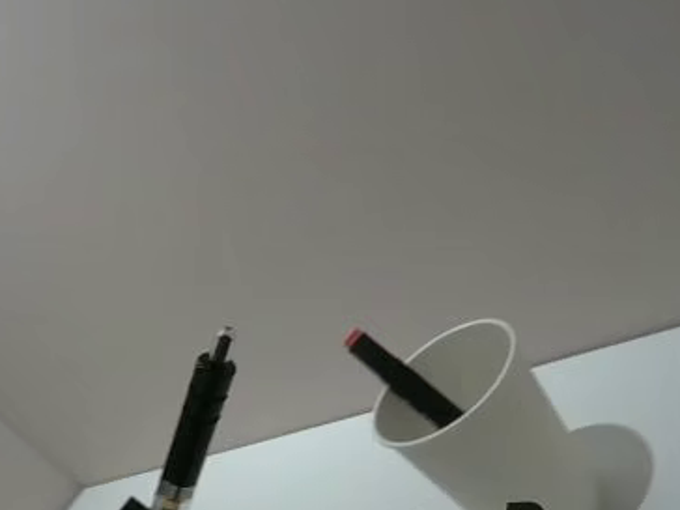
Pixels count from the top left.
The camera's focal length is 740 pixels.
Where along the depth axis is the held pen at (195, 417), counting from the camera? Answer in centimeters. ~21.4 centimeters
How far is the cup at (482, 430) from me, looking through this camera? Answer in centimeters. ~34.2 centimeters
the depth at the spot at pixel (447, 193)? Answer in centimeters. ~47.6 centimeters
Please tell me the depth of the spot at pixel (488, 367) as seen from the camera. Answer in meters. ~0.407 meters
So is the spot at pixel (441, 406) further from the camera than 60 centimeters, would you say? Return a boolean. false
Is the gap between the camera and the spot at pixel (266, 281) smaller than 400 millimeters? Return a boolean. false
